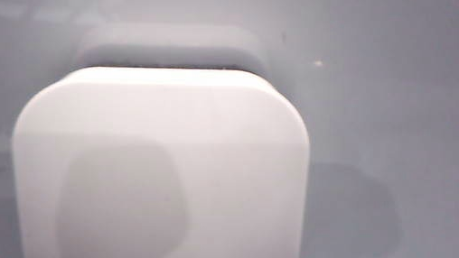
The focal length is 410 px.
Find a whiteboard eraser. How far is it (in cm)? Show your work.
Pixel: (160, 204)
Opposite edges: (17, 202), (304, 202)
Span in pixels = 304 - 17 = 287 px
Actual span ≈ 6.1 cm
Depth = focal length · actual span / span in pixels = 410 · 6.1 / 287 = 8.7 cm
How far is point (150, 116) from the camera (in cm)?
8.5
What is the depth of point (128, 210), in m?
0.089
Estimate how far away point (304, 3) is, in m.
0.105
